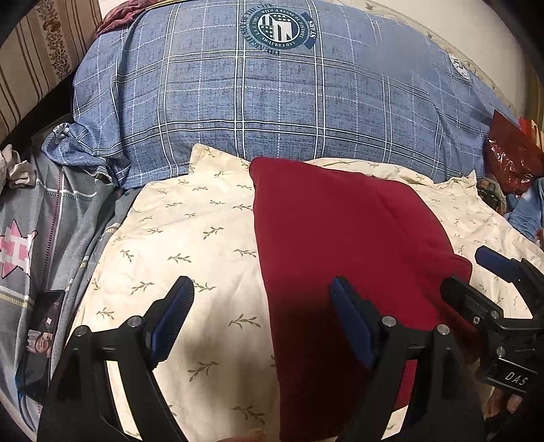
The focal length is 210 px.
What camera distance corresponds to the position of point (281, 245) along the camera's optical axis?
0.495ft

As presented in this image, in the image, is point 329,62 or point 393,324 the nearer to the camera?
point 393,324

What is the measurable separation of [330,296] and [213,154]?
1.028 feet

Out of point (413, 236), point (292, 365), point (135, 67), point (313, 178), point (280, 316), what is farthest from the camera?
point (135, 67)

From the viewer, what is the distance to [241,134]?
1.167 ft

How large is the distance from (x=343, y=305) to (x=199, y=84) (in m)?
0.413

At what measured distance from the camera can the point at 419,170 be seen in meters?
0.375

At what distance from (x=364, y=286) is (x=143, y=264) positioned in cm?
20.7

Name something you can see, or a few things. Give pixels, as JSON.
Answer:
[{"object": "red bag", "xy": [513, 159]}]

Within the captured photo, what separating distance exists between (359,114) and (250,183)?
0.261m

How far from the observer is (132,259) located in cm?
19.7

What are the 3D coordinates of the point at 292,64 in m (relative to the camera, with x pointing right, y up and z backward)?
(0.059, 0.304, -0.318)

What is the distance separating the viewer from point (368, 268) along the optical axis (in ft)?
0.415

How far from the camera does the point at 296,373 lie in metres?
0.096

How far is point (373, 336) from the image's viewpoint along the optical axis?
0.063 metres

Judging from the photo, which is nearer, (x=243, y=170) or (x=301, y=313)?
(x=301, y=313)

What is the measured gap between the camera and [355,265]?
130 millimetres

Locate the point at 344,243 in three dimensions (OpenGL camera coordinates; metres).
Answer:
(0.059, -0.015, -0.142)
